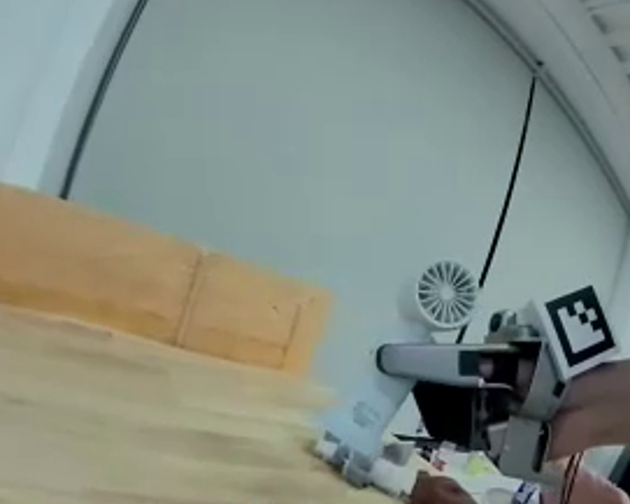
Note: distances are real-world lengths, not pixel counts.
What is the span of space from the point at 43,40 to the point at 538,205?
221.7cm

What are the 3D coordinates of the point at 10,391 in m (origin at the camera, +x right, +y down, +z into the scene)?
(-0.382, 0.159, 0.314)

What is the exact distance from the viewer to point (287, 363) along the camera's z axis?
3.272 ft

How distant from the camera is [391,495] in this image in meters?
0.44

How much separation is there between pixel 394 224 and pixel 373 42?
2.359 ft

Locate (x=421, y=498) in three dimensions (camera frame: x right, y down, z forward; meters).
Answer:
(0.171, 0.344, 0.428)

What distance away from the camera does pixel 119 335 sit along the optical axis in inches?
28.38

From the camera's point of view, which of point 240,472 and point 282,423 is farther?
point 282,423

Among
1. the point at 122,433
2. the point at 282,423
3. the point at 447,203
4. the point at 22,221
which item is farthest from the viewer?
the point at 447,203

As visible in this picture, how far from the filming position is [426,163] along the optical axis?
4.933 feet

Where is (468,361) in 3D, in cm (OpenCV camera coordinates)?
(12.0, 7.9, 25.7)

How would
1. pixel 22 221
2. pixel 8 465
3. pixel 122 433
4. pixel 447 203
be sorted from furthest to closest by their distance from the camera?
1. pixel 447 203
2. pixel 22 221
3. pixel 122 433
4. pixel 8 465

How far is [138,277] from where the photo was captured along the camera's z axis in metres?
0.79

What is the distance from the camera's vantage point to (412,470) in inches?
19.11

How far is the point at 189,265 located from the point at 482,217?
1.39 metres

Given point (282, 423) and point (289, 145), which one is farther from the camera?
point (289, 145)

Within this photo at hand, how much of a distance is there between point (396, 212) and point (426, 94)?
53.7 centimetres

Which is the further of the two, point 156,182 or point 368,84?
point 368,84

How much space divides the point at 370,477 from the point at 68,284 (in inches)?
29.99

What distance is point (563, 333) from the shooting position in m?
0.24

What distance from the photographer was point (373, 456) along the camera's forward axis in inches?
10.01

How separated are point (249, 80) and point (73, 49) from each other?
0.56 meters

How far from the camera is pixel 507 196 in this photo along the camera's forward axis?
176.2 cm
